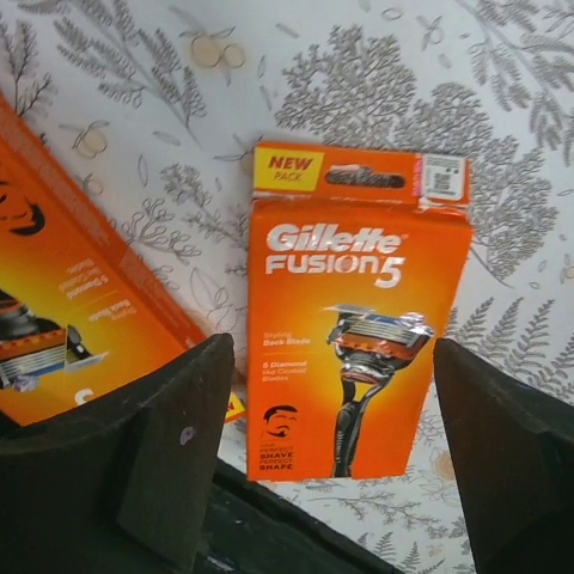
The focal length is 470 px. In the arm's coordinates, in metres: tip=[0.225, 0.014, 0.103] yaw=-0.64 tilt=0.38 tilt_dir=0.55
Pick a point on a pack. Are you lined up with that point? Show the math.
Pack: at (360, 232)
Where the gripper would land: (311, 253)
Offset right in the picture ≈ 0.021 m
Offset up in the picture ≈ 0.008 m
Picture right, in the arm's axes = (cos(yaw), sin(yaw)) = (cos(-0.64), sin(-0.64)) = (0.802, -0.597)
Picture up, in the arm's axes = (-sin(yaw), cos(yaw)) = (0.597, 0.802)
Move = offset right · picture right + offset up · picture up = 0.021 · (0.802, -0.597) + 0.008 · (0.597, 0.802) = (0.022, -0.006) m
New position = tip + move = (0.225, 0.014) + (0.022, -0.006) = (0.247, 0.008) m
Distance to move = √(0.022² + (-0.006)²) = 0.023 m
Lined up (within 0.02 m)? 0.023 ≥ 0.02, so no
